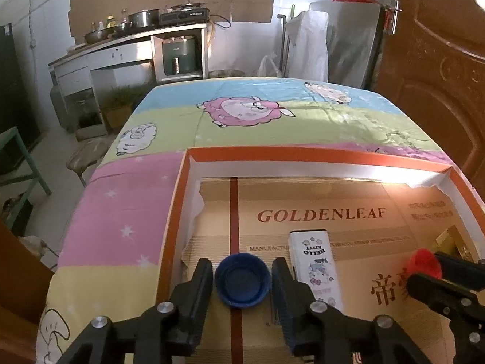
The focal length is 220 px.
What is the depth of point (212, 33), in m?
1.362
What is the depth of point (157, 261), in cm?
13.9
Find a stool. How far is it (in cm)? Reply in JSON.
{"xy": [95, 148], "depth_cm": 89.7}
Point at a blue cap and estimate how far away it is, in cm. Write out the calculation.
Position in the image: (243, 277)
Edges: (237, 253), (248, 307)
Apparent size = √((248 − 237)² + (307 − 253)²) = 55 px
Physical size ≈ 3.0 cm
Depth = focal length × physical size ÷ apparent size = 220 × 3.0 ÷ 55 = 12.0 cm
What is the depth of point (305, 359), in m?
0.095
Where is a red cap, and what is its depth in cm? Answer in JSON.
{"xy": [423, 262], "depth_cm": 11.6}
